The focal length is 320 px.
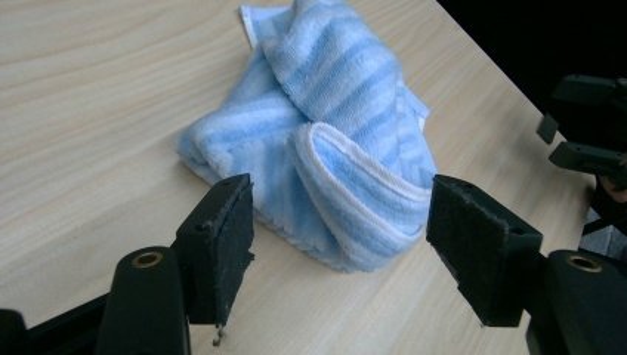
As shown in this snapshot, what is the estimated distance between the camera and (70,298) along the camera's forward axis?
0.470 feet

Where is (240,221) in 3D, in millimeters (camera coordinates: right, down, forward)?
(-20, 12, 88)

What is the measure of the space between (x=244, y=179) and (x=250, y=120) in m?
0.084

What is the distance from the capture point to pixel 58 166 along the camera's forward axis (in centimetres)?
16.3

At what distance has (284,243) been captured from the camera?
0.634 feet

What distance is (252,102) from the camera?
0.180 metres

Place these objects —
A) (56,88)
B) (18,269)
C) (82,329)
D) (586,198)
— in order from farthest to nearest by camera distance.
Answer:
1. (586,198)
2. (56,88)
3. (18,269)
4. (82,329)

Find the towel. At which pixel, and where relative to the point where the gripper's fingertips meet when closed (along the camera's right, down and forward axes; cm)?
(333, 139), offset (-0.1, -2.4, 3.4)

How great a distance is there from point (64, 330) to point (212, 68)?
19.8 cm

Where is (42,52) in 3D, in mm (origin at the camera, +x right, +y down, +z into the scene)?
(-156, -72, 183)

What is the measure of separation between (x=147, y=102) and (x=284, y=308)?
14.8cm

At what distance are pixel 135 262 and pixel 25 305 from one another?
0.387ft

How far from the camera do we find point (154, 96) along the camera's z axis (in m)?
0.199

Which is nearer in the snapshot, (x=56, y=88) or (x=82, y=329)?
(x=82, y=329)

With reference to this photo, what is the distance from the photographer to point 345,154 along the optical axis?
0.148 m

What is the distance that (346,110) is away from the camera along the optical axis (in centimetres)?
16.7

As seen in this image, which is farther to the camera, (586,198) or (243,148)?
(586,198)

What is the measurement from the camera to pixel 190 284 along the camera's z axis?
7.1 cm
